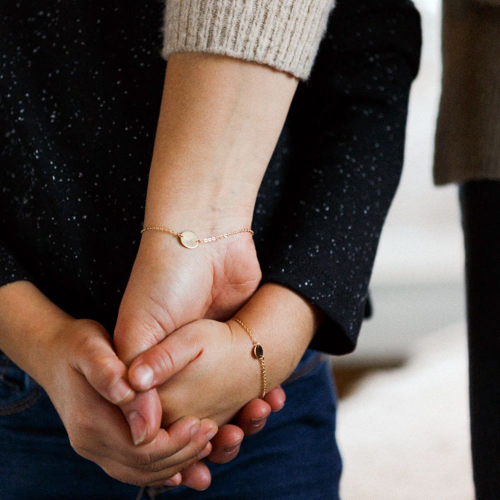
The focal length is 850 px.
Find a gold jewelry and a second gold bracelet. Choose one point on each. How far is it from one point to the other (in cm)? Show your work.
Gold jewelry: pixel (192, 238), depth ≈ 42.4 cm
Second gold bracelet: pixel (256, 353), depth ≈ 42.0 cm
Difference across the image ≈ 6.6 cm
Depth difference = 42.4 - 42.0 = 0.4 cm
Distance = sqrt(difference across the image^2 + depth difference^2) = sqrt(6.6^2 + 0.4^2) = 6.6 cm
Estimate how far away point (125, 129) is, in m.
0.460
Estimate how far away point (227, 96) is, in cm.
41.8
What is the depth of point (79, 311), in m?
0.477
